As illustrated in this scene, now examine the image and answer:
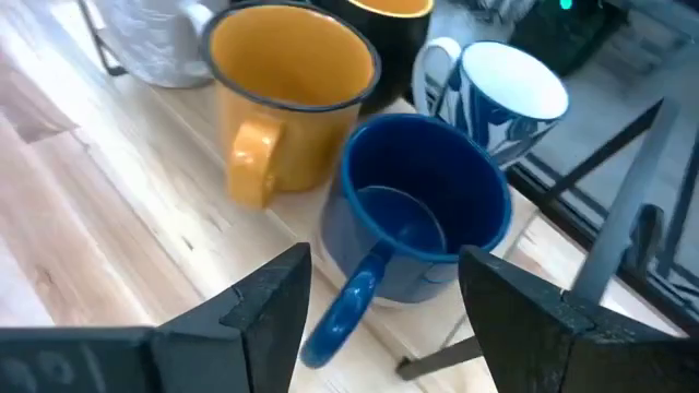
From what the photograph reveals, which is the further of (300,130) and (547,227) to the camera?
(547,227)

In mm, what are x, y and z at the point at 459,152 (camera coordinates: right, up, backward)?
(70, 31, -237)

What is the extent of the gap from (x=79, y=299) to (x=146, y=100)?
0.670ft

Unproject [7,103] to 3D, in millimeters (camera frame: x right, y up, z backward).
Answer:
(-321, 88, -323)

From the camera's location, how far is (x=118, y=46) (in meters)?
0.293

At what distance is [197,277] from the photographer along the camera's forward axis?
0.270m

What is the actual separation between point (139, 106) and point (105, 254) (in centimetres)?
16.1

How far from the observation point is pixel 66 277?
25.3 centimetres

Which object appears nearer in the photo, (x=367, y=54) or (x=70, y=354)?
(x=70, y=354)

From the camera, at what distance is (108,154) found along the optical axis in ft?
1.035

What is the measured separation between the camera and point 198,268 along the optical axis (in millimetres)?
275

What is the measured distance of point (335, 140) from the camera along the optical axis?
0.231 metres

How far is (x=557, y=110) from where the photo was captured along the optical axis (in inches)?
8.87

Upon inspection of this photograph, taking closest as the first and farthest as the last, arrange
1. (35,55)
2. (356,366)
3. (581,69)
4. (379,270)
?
1. (379,270)
2. (356,366)
3. (35,55)
4. (581,69)

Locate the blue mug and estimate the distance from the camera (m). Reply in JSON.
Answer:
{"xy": [426, 207], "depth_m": 0.276}

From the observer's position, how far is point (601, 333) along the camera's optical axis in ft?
0.182

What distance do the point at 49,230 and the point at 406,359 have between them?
0.962ft

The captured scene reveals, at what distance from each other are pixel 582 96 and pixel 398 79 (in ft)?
7.638
